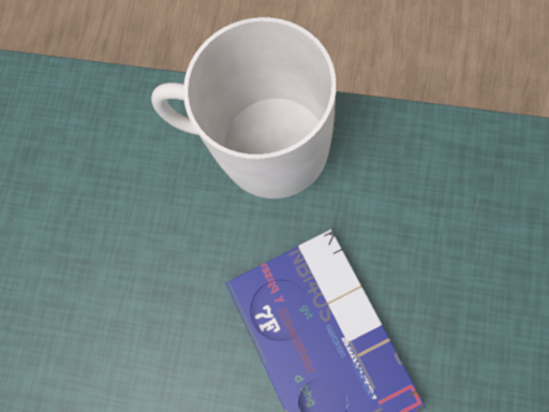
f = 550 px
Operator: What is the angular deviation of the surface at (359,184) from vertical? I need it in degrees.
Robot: 90
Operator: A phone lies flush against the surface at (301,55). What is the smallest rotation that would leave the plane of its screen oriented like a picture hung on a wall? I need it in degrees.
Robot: 0
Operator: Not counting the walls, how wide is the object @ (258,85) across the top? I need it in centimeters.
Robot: 9
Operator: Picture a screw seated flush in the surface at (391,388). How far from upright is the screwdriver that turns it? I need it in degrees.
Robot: 0
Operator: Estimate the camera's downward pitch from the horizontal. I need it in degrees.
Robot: 75
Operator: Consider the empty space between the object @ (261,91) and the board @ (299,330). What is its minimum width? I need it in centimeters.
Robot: 4
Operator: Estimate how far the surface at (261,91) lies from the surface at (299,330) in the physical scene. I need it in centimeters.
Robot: 18
